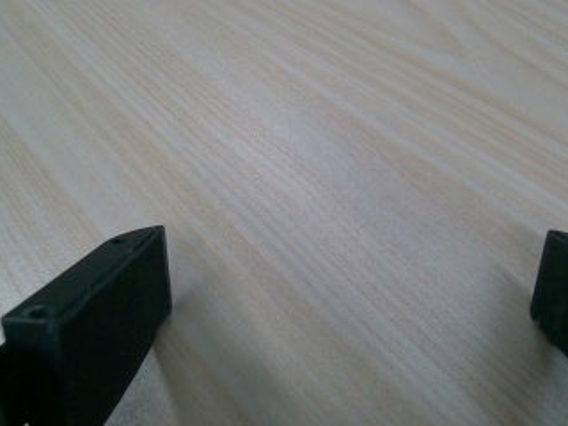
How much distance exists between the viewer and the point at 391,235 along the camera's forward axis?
0.104m

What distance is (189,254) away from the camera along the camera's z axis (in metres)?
0.105

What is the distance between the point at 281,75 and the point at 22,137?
8.6cm

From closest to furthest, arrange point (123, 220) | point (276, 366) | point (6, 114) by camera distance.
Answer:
point (276, 366), point (123, 220), point (6, 114)

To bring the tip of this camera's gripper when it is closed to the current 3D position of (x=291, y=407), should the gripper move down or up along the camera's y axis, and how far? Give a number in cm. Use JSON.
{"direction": "down", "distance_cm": 3.5}

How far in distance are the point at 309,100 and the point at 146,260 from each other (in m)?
0.079

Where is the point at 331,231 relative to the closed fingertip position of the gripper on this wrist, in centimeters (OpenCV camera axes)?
(-0.4, -0.3, -0.6)

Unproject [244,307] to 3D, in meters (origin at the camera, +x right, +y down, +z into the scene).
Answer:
(-0.010, 0.024, 0.098)

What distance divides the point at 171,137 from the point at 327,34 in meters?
0.069

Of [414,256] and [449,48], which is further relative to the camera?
[449,48]

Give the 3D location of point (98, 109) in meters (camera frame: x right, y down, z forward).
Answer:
(-0.061, -0.034, 0.131)

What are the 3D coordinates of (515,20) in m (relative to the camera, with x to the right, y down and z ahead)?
(0.088, -0.074, 0.140)

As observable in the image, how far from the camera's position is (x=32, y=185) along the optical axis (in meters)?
0.119

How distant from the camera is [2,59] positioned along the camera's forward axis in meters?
0.145

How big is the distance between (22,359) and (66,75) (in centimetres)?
11.9

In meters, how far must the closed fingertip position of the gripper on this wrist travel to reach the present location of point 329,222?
0.009

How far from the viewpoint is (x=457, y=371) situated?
0.087 metres

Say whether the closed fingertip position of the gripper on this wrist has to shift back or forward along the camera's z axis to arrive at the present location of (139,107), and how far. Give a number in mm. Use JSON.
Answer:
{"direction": "forward", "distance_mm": 19}

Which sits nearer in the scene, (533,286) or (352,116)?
(533,286)

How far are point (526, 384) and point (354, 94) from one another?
96 mm

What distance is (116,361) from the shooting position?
63 millimetres

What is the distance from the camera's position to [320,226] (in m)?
0.107

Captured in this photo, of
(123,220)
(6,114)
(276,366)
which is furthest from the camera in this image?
(6,114)

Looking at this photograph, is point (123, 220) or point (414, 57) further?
point (414, 57)

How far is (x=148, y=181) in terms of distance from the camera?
0.117 meters

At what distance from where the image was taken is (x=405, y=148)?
0.382 feet
